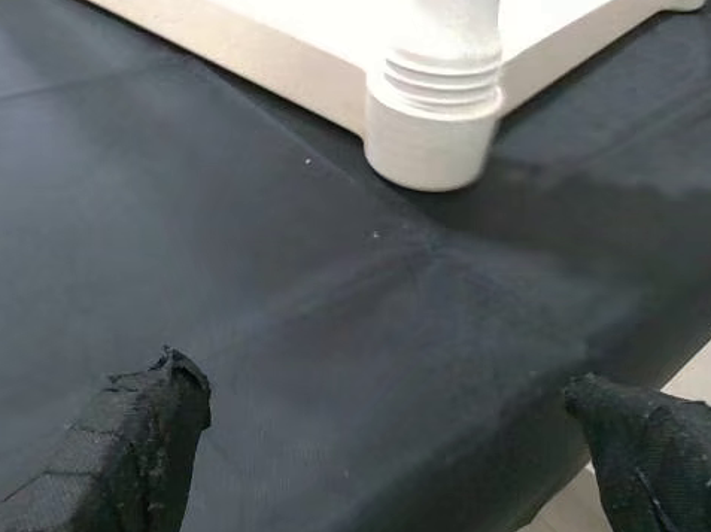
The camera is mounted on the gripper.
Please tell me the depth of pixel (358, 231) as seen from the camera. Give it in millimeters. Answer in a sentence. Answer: In camera coordinates, pixel (358, 231) has a depth of 262 millimeters.
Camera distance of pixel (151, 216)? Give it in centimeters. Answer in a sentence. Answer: Pixel (151, 216) lies at roughly 26.0 centimeters from the camera.
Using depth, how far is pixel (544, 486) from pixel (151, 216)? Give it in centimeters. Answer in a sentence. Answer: The 3D distance between pixel (544, 486) and pixel (151, 216) comes to 19.1 centimeters.
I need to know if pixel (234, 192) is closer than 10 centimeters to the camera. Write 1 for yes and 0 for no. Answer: 0
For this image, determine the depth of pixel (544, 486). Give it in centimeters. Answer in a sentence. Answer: The distance between the lens and pixel (544, 486) is 20.7 centimeters.
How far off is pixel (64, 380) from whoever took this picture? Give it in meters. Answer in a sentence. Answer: Along the camera's viewing axis, pixel (64, 380) is 0.199 meters out.
